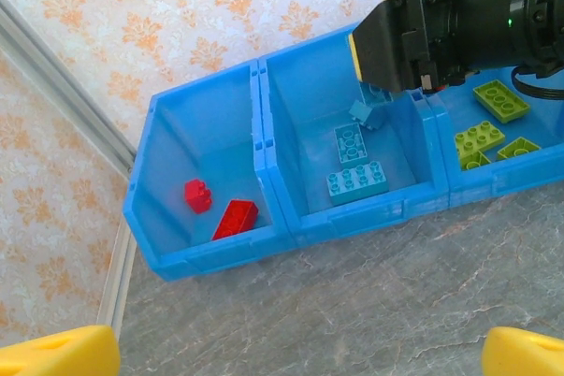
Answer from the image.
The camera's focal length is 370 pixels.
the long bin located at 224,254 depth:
38 centimetres
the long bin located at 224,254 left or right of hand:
Left
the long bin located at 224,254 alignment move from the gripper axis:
Left: 8 centimetres; down: 14 centimetres
